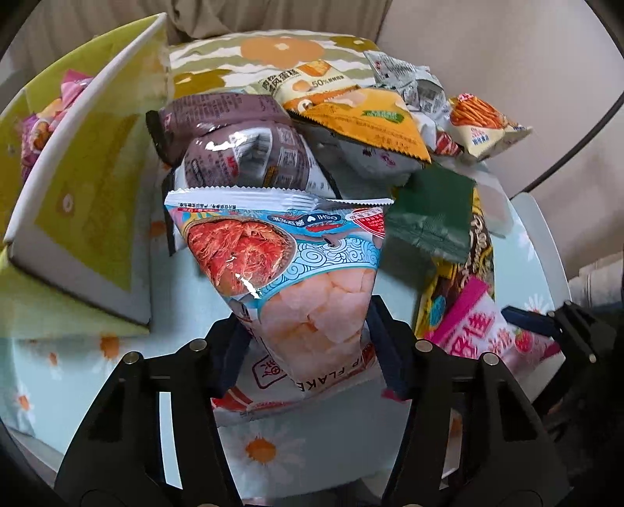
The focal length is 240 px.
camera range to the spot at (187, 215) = 99 millimetres
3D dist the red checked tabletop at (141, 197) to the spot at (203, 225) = not in the image
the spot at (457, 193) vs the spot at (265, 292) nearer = the spot at (265, 292)
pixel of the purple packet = (242, 156)
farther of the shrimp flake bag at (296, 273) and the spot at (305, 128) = the spot at (305, 128)
